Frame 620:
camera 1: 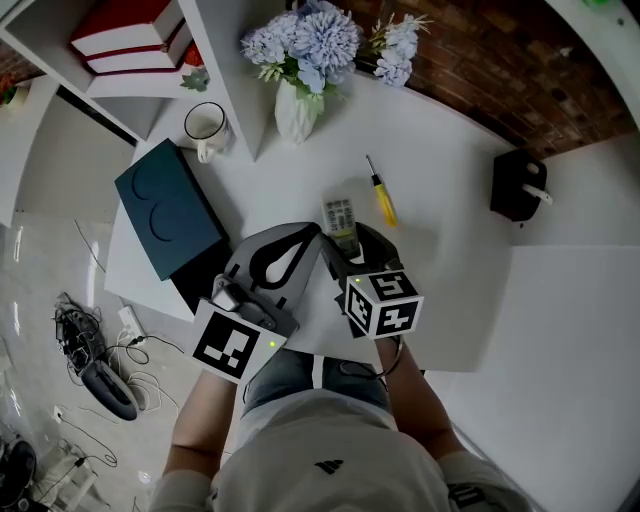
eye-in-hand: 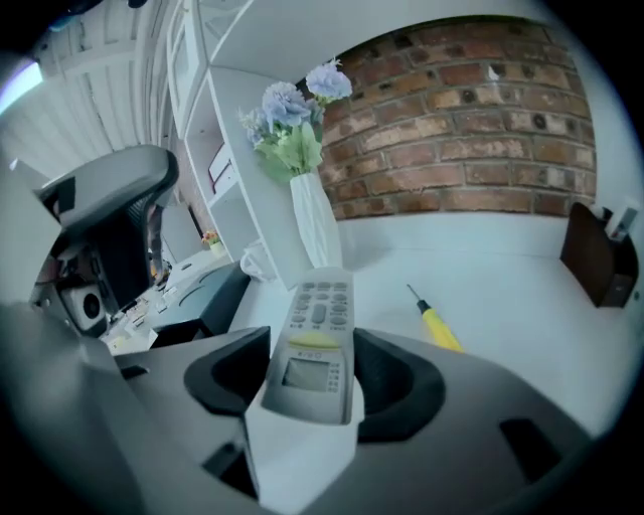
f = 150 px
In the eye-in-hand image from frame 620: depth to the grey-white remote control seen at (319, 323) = 95 millimeters.
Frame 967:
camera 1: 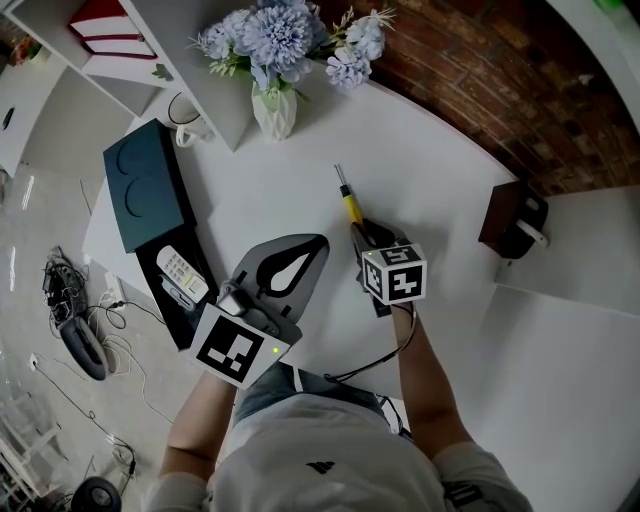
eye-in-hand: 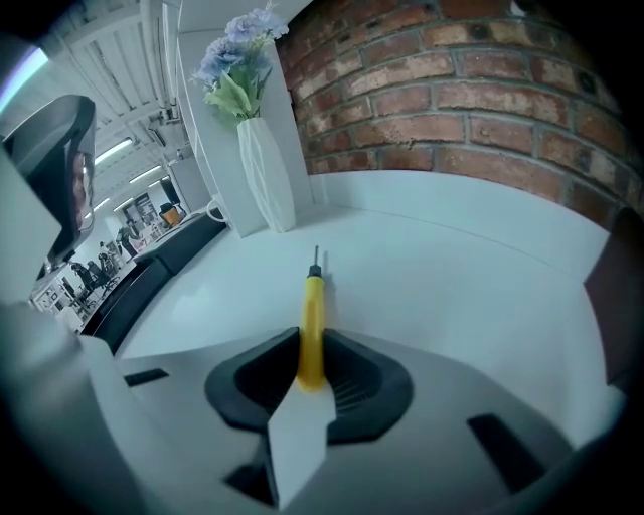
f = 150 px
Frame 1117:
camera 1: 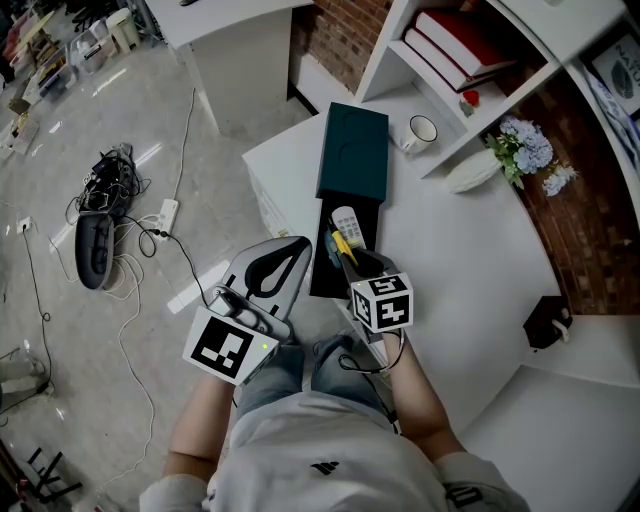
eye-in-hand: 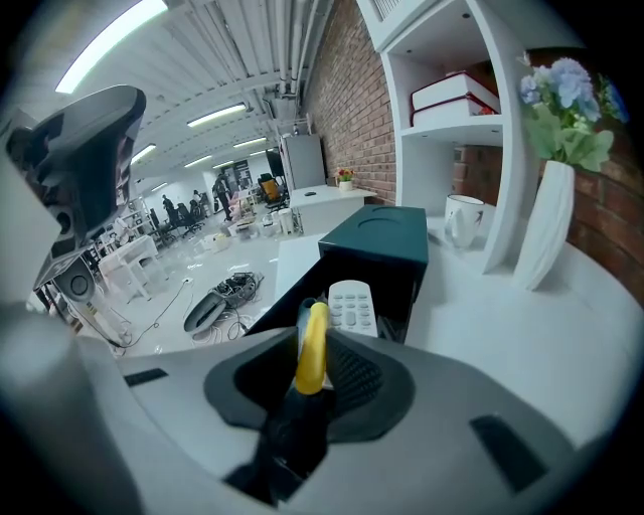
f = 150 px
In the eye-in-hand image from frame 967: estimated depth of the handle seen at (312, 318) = 115 millimeters.
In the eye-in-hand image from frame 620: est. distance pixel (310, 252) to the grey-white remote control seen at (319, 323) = 205 millimeters.
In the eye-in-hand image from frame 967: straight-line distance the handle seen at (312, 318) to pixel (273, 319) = 46 millimeters.
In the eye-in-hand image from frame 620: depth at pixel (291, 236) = 320 millimeters.
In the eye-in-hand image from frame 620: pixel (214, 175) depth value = 376 millimeters.
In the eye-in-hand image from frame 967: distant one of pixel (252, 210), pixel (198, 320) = Pixel (252, 210).
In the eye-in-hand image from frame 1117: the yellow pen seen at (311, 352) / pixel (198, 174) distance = 4863 millimeters.
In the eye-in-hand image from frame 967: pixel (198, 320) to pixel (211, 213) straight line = 343 millimeters.
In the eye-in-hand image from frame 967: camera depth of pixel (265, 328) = 131 millimeters.
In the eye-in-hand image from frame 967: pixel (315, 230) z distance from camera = 273 millimeters.
